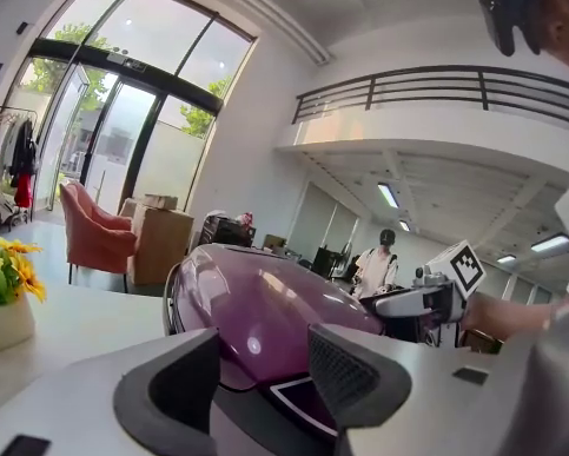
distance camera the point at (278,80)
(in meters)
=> 3.02m
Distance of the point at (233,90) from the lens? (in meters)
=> 2.59m
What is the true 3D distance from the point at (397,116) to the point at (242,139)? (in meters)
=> 2.38m
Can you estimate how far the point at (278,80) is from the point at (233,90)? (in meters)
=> 1.02m
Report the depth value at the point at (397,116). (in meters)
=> 1.82m
